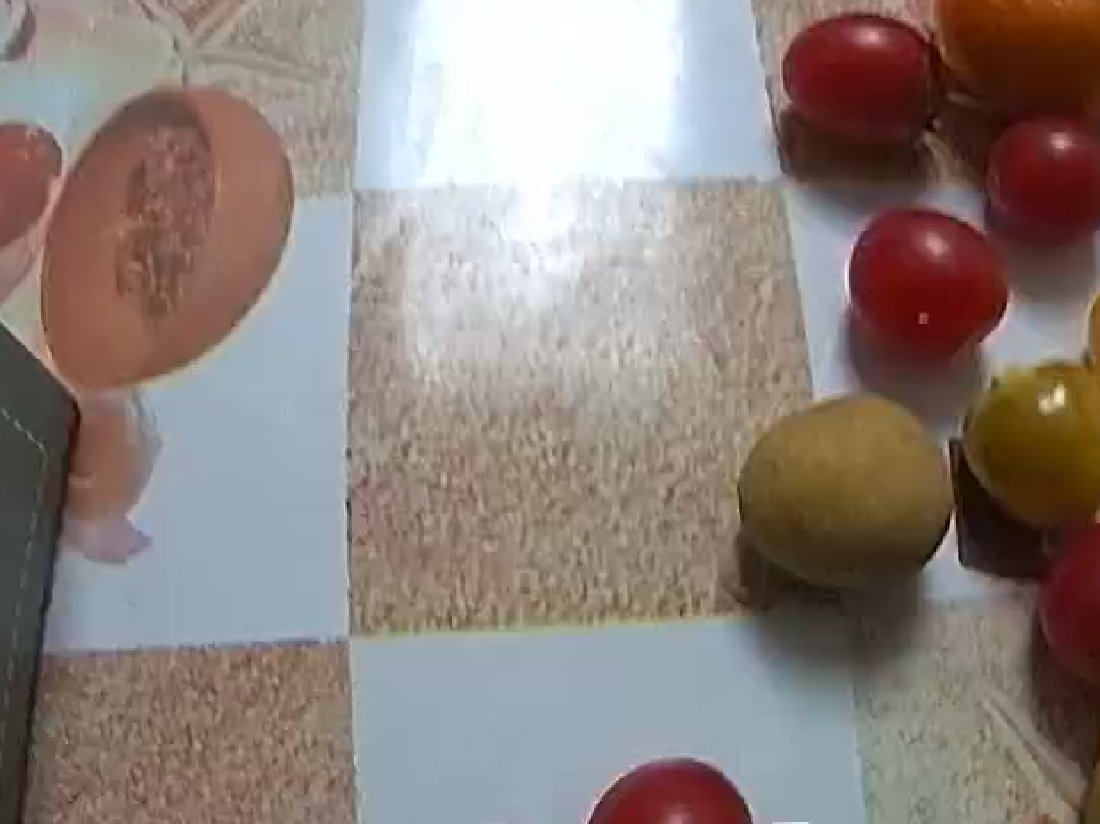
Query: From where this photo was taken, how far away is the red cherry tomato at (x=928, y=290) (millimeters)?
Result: About 137 millimeters.
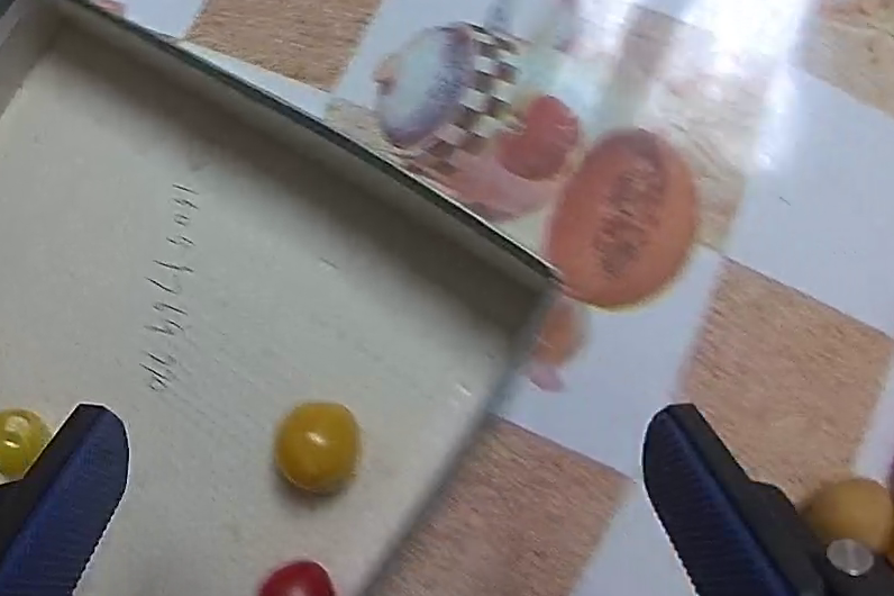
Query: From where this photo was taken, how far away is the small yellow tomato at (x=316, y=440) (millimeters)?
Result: About 168 millimeters.
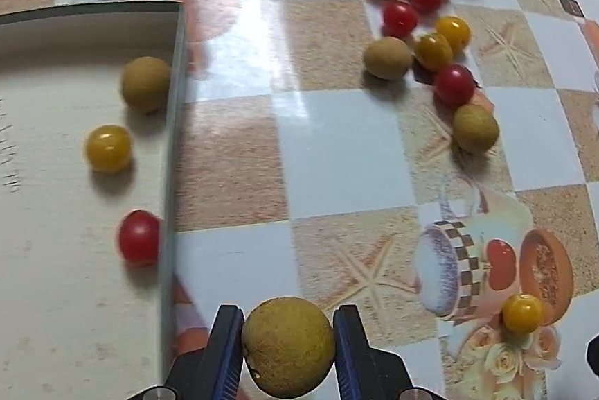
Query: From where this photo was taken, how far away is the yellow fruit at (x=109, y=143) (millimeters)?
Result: About 175 millimeters.
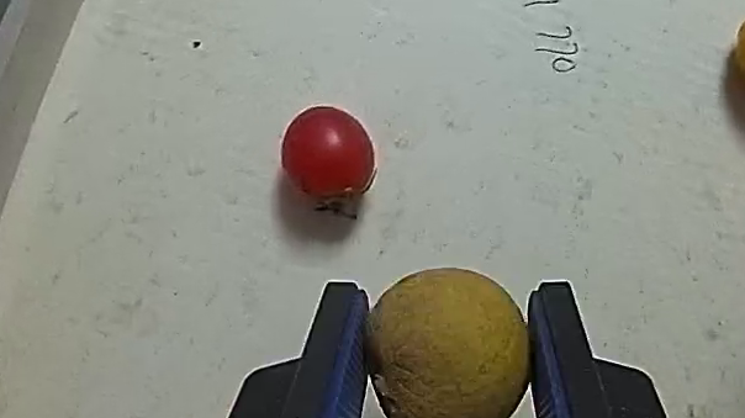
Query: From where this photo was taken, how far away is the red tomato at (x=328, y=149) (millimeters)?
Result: About 155 millimeters.
